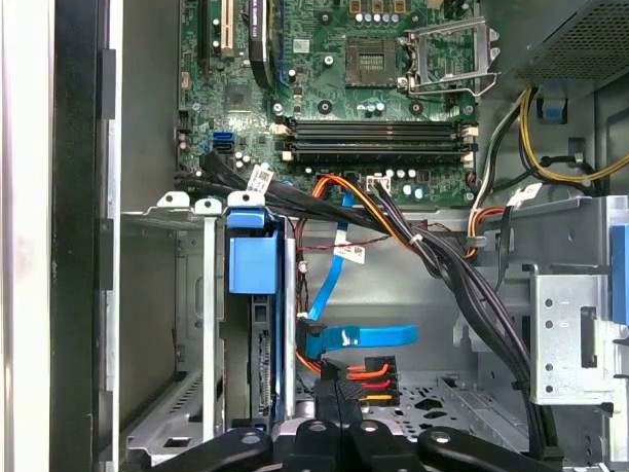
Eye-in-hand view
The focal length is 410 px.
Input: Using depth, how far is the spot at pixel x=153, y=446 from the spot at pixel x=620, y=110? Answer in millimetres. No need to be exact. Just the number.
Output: 409
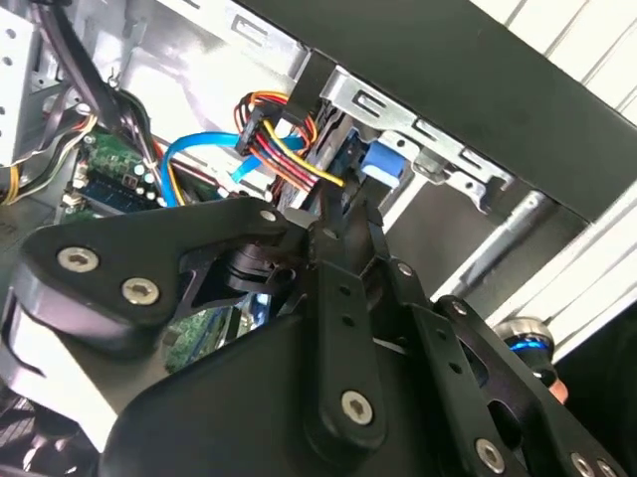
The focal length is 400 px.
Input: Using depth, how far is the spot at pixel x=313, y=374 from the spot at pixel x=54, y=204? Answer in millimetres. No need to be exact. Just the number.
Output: 370
